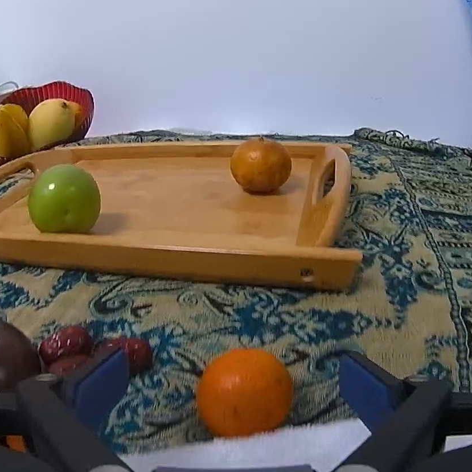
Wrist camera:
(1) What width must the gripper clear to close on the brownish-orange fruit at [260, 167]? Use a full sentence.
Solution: The brownish-orange fruit at [260, 167] is roughly 5.5 cm across.
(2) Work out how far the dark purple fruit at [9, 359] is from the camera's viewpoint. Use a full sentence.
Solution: The dark purple fruit at [9, 359] sits 18.4 cm from the camera.
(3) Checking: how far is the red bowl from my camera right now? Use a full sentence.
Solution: The camera is separated from the red bowl by 67.1 cm.
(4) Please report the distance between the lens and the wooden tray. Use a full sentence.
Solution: The camera is separated from the wooden tray by 26.5 cm.
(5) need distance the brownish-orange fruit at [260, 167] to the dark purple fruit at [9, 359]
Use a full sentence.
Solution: The dark purple fruit at [9, 359] lies at a distance from the brownish-orange fruit at [260, 167] of about 25.4 cm.
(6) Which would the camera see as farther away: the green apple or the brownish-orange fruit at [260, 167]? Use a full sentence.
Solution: Between the green apple and the brownish-orange fruit at [260, 167], the object deeper in the scene is the brownish-orange fruit.
